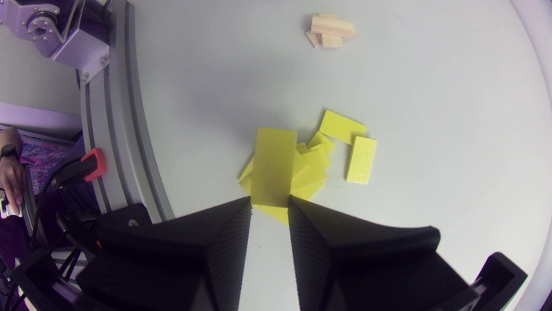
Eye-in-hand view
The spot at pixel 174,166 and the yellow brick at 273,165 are 0.124 m apart.
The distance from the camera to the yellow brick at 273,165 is 0.128 m.
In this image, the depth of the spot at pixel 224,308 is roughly 0.068 m.
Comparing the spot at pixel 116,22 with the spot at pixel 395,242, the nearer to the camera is the spot at pixel 395,242.
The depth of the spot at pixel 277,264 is 0.194 m.
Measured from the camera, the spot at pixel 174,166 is 0.198 m away.
